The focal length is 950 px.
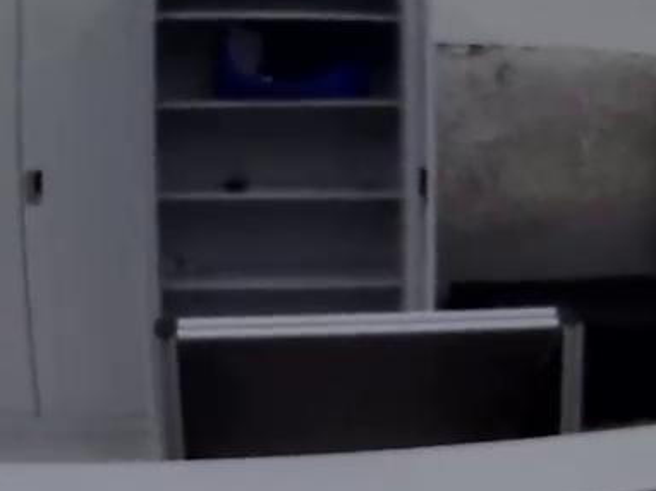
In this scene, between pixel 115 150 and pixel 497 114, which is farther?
pixel 497 114

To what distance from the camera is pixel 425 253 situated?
3.342m

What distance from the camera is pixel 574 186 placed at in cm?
427.0

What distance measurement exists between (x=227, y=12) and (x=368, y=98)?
2.191 ft

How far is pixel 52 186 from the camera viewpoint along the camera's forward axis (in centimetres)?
353.6

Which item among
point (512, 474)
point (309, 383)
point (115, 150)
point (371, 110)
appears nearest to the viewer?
point (512, 474)

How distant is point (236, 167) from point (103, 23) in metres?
0.895

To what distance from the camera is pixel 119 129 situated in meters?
3.526

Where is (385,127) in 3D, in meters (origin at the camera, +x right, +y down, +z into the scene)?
(0.246, -0.505, 4.047)

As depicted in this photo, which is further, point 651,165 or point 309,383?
point 651,165

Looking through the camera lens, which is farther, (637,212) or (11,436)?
(637,212)

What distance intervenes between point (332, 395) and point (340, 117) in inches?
95.22

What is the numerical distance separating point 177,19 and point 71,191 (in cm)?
79.8

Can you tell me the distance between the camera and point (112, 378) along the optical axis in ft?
11.949

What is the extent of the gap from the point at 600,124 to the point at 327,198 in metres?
1.338

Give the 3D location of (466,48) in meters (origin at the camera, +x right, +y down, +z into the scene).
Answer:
(0.616, -0.884, 4.142)

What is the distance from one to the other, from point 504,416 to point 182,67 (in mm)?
2623

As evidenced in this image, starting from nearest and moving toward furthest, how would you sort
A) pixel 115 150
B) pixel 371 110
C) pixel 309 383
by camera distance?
pixel 309 383 < pixel 115 150 < pixel 371 110

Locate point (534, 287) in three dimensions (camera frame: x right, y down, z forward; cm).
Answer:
(91.7, 18.5, 412.9)

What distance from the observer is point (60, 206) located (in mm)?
3548

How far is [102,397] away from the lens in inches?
143.63

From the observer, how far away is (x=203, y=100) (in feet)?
13.003

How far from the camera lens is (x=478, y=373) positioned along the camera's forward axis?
1.766 meters
